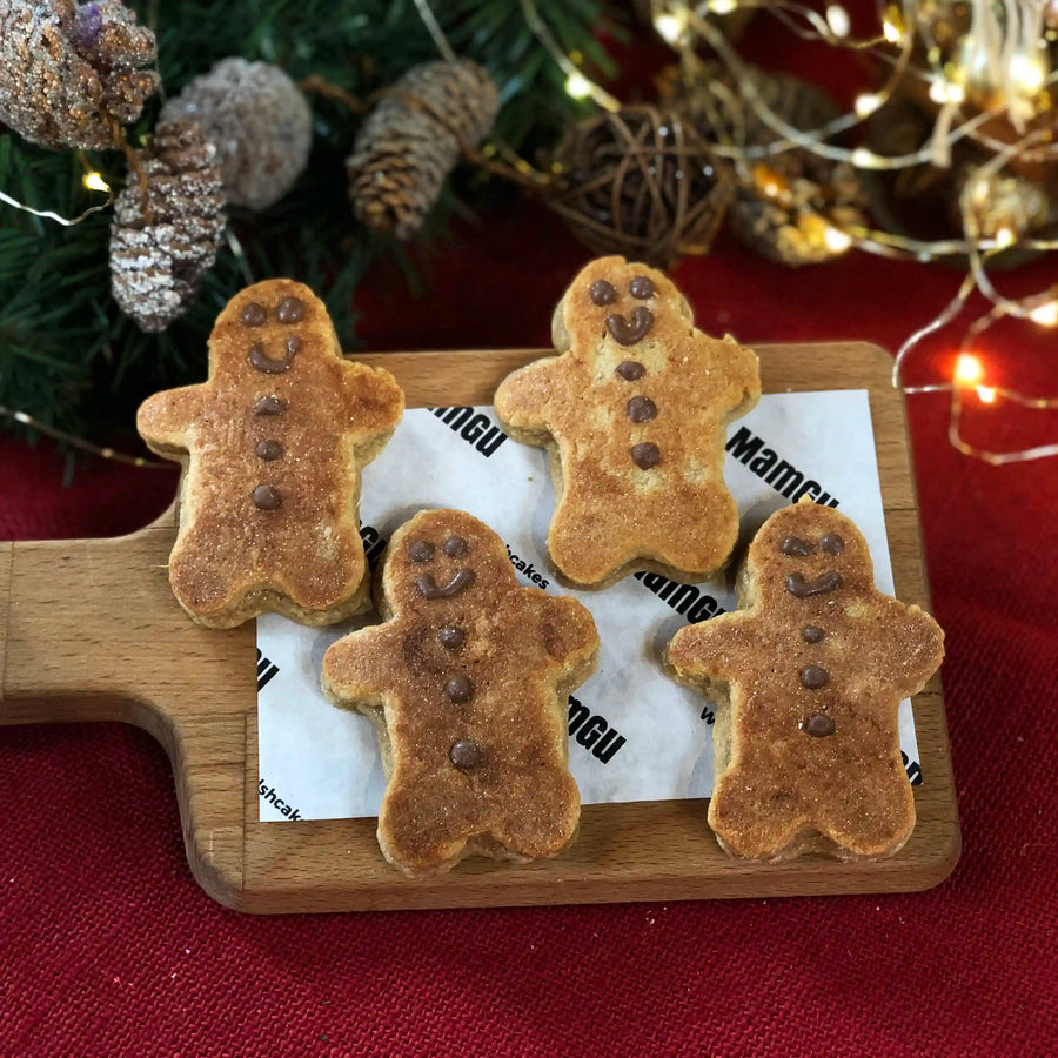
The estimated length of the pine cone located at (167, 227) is 0.06 m.
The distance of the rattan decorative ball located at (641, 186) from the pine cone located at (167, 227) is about 0.15 m.
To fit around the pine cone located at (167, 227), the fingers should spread 0.03 m.
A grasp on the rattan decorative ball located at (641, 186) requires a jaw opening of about 0.05 m.
